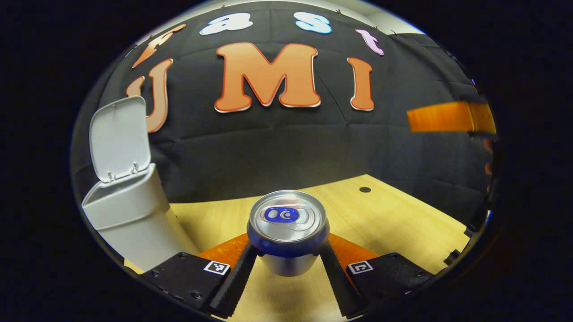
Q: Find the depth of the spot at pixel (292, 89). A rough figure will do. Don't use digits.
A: four hundred fifty-four millimetres
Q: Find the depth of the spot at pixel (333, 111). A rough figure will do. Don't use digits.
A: five hundred twenty-four millimetres
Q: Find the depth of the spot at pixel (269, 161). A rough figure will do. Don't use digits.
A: five hundred sixty-nine millimetres
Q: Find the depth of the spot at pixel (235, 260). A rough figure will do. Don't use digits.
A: seventy-seven millimetres
